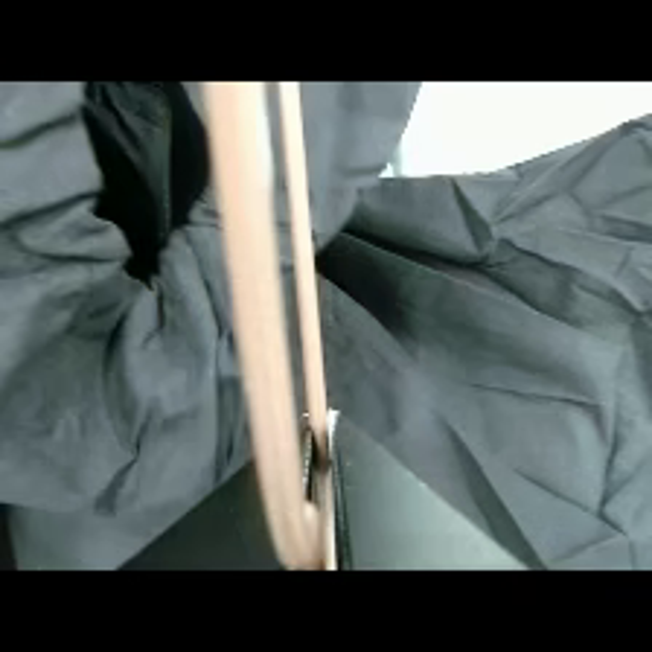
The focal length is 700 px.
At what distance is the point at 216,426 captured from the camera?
24.6 cm

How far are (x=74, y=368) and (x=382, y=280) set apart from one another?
0.443 feet

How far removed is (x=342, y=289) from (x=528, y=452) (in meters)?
0.104

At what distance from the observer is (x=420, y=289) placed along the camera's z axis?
30.1 cm

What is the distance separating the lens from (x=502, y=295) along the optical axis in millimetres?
301

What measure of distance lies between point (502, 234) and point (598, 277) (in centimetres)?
4.6

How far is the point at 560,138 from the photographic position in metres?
0.331

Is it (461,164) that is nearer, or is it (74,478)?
(74,478)

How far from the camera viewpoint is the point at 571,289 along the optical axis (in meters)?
0.299

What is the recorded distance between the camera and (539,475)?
0.951 feet

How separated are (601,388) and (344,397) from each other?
0.115 m

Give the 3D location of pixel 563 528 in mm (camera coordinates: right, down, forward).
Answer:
(104, 76, 280)

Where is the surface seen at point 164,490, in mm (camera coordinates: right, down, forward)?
(-48, 53, 243)

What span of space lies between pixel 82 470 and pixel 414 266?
15.7 centimetres

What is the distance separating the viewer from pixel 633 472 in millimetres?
294

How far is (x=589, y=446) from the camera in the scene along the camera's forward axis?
29.5 centimetres

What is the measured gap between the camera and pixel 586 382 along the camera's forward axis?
0.982 feet

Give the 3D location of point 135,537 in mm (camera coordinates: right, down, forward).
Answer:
(-57, 68, 238)

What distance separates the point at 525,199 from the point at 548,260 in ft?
0.094
